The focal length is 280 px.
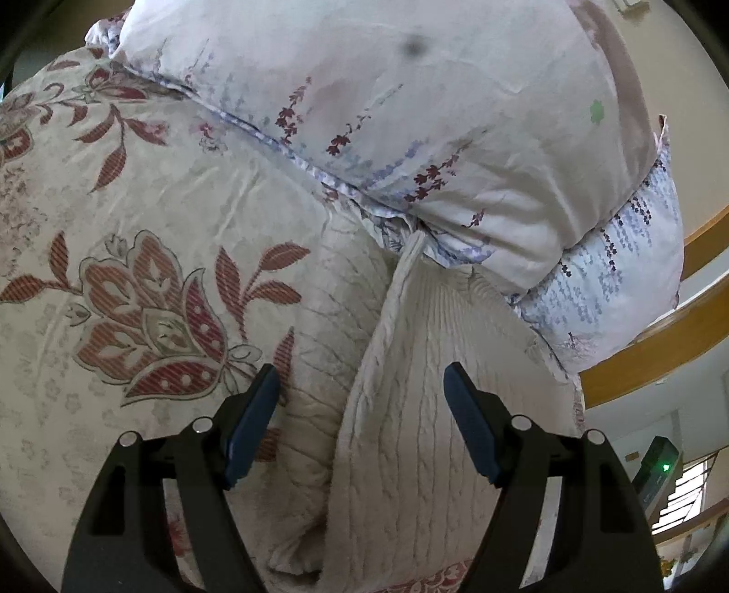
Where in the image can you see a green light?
(662,466)

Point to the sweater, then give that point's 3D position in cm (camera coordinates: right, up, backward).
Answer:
(410, 411), at (2.8, -6.9, -15.6)

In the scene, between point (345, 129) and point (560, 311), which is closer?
point (345, 129)

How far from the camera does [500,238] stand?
0.739 ft

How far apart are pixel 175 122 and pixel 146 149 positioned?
3.7 cm

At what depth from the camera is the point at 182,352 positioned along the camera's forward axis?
9.8 centimetres

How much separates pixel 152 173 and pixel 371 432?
0.610ft

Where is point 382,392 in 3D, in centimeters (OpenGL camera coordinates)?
(1.0, -5.3, -14.8)

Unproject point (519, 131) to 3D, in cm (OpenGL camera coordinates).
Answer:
(10.3, 11.0, -14.2)

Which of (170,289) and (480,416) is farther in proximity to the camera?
(170,289)

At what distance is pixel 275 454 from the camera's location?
0.343 ft

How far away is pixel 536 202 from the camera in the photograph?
0.648ft

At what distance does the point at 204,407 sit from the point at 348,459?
67 millimetres

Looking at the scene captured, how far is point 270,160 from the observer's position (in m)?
0.179

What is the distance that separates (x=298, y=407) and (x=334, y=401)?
1.9 cm

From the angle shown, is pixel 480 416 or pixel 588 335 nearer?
pixel 480 416

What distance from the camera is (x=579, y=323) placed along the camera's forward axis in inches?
14.44

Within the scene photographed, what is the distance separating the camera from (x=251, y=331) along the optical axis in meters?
0.124

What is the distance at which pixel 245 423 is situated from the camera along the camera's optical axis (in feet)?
0.246
